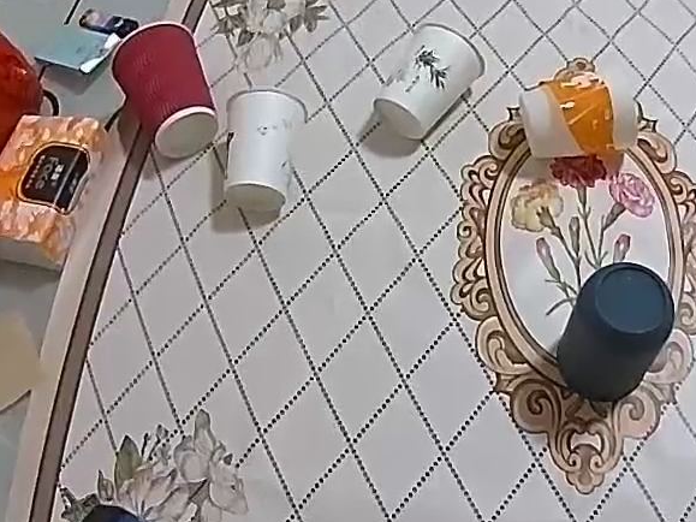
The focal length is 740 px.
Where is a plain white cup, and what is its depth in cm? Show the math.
Position in the image: (436, 72)
Edges: (399, 134), (459, 34)
Size in the image = sqrt((459 - 399)^2 + (134 - 34)^2) = 117 px
Physical size ≈ 10.2 cm
Depth = focal length * physical size / size in the image = 740 * 10.2 / 117 = 64.5 cm
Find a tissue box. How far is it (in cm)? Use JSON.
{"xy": [22, 213], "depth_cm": 55.4}
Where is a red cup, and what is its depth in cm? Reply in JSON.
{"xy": [155, 66], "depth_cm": 59.8}
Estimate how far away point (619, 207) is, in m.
0.608
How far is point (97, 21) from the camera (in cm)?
71.8
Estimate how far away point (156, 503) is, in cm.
49.9
